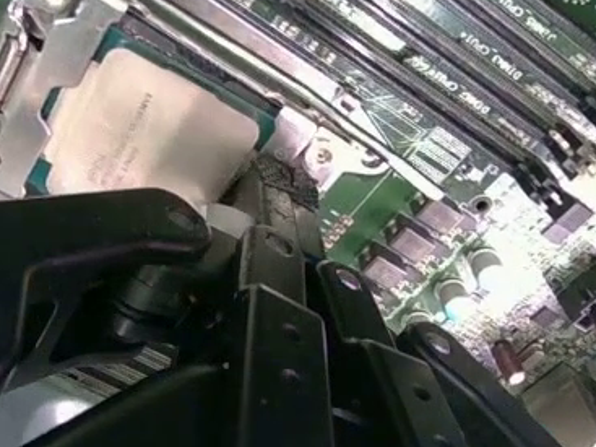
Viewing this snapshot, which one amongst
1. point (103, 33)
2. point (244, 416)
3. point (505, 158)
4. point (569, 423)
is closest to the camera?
point (244, 416)

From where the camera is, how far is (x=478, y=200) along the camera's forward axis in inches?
6.67

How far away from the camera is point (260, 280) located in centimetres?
10.6

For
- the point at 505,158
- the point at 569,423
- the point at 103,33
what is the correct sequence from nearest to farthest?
the point at 103,33
the point at 505,158
the point at 569,423

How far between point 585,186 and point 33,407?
0.16m

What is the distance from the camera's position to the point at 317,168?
0.16 metres

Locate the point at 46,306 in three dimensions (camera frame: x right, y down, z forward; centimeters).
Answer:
(-3.6, 1.2, 8.8)

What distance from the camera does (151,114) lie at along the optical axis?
0.470ft

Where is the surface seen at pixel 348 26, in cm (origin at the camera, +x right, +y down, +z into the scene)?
(1.1, -4.2, 14.2)

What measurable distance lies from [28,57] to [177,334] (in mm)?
73

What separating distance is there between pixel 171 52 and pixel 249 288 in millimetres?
65

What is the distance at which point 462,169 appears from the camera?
164mm

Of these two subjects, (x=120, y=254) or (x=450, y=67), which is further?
(x=450, y=67)

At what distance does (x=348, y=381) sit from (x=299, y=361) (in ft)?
0.06

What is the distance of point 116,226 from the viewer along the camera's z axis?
0.10m

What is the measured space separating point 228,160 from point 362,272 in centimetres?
4.8

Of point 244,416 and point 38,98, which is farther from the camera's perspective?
point 38,98

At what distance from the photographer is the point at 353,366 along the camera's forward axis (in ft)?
0.33

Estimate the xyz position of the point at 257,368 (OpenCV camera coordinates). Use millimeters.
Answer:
(-5, 18, 80)

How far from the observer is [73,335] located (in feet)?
0.33

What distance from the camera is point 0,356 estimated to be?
0.215 ft

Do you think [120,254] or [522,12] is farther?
[522,12]

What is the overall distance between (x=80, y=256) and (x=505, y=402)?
74 millimetres
